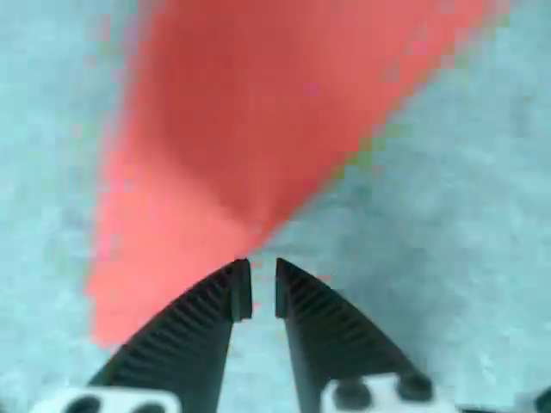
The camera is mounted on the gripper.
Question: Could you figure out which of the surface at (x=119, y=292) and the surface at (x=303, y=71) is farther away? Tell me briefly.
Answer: Probably the surface at (x=119, y=292).

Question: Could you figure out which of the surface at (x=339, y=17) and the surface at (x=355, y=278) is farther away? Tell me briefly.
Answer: Probably the surface at (x=355, y=278).

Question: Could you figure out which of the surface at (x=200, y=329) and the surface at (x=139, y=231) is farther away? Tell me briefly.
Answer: Probably the surface at (x=139, y=231).

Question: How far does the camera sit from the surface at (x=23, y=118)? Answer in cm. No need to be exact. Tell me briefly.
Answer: It's about 18 centimeters away.

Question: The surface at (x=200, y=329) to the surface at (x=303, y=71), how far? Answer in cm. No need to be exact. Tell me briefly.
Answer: I'd say 12 centimeters.

